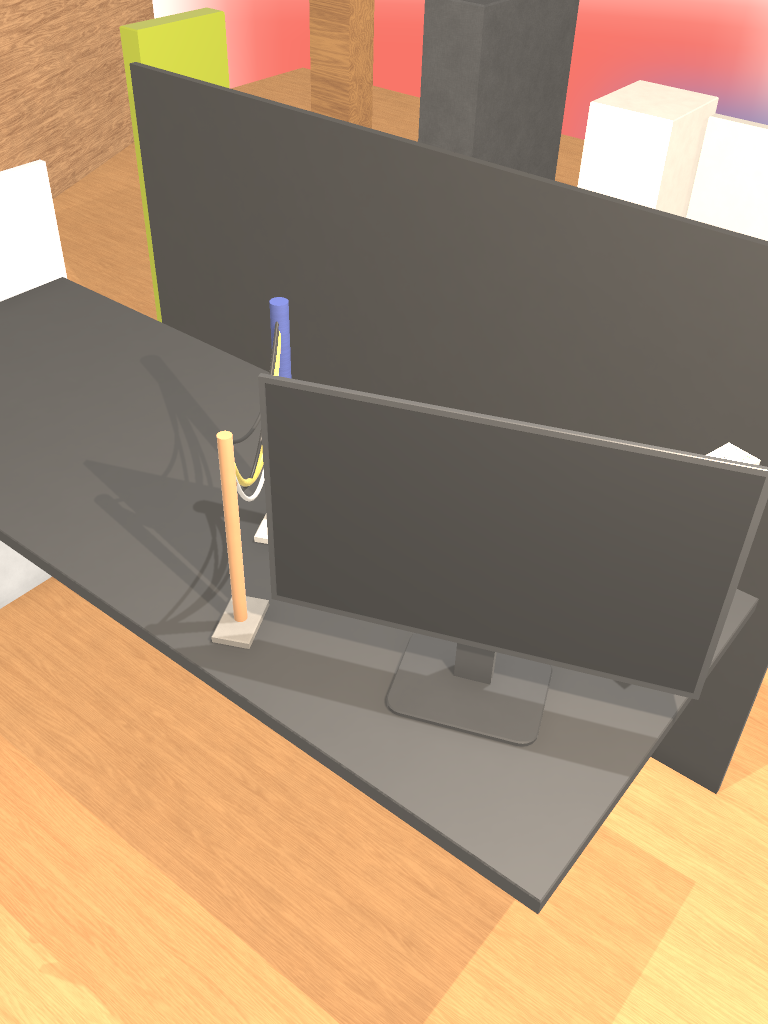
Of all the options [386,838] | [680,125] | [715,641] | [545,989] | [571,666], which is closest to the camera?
[715,641]

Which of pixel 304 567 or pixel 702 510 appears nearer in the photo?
pixel 702 510

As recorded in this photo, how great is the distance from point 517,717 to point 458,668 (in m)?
0.111

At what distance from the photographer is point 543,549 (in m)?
1.241

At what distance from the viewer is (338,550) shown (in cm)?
134.7

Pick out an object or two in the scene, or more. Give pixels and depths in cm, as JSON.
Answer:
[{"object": "monitor", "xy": [502, 548], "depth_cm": 126.0}]

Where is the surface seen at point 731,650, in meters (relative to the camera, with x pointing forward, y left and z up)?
(2.089, -0.739, -0.294)

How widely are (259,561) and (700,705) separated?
1.146 meters

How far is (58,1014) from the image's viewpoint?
1893 mm

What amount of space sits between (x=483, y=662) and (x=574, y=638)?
153mm

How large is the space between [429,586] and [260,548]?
16.99 inches

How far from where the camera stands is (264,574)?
63.76 inches

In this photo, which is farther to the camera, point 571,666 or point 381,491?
point 571,666

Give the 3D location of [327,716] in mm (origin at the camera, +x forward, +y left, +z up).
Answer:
(1392, 80, -290)

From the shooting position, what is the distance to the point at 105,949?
1.995m

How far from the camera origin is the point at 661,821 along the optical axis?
7.434 feet

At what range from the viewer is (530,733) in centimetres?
136.6

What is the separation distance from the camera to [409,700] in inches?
55.35
